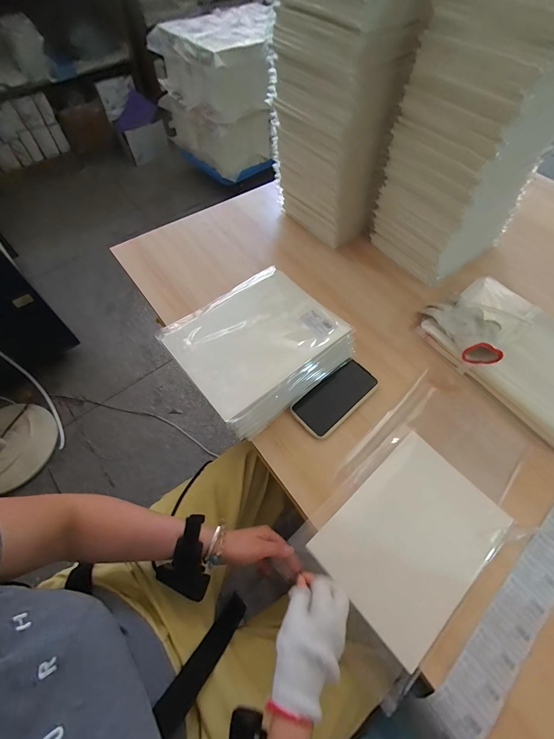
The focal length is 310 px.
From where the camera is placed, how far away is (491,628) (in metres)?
0.416

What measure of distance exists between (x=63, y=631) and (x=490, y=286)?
2.819 feet

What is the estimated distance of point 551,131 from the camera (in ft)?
1.846

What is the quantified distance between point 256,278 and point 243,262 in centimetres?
47.6

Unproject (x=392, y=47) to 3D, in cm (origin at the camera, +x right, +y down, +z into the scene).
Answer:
(18.6, -51.9, 50.7)

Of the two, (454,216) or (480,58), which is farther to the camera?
(454,216)

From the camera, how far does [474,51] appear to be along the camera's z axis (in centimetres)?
45.9

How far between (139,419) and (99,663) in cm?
126.7

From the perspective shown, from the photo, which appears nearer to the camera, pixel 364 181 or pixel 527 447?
pixel 527 447

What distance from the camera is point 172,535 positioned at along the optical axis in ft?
1.345

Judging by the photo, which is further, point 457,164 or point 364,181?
point 364,181

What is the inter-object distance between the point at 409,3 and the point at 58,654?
0.855 meters

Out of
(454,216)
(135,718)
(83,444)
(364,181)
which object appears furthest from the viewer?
(83,444)

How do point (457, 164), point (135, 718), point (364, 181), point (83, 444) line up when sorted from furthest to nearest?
point (83, 444) → point (364, 181) → point (457, 164) → point (135, 718)

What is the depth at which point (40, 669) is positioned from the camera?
0.686 ft

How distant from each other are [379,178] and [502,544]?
73.0cm

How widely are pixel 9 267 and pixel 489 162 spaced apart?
141.3cm

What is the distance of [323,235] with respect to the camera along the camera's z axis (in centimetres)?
82.1

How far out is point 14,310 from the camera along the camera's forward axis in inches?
48.79

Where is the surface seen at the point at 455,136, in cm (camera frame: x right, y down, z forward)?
(30.3, -39.5, 53.3)

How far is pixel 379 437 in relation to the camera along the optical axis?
54.8cm

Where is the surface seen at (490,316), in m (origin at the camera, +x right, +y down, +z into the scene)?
(0.423, -0.104, 0.623)

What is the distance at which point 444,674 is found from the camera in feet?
1.289
